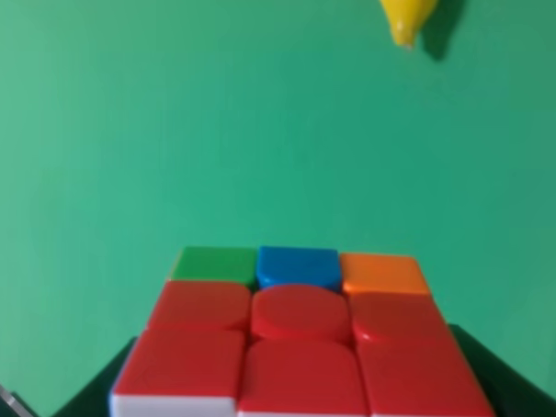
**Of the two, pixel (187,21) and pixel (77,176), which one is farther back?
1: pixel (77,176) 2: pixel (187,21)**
1: pixel (77,176)

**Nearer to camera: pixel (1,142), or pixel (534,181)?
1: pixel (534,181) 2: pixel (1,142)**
1: pixel (534,181)

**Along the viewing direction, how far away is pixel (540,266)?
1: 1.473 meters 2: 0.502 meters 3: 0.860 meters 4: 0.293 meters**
4: 0.293 meters

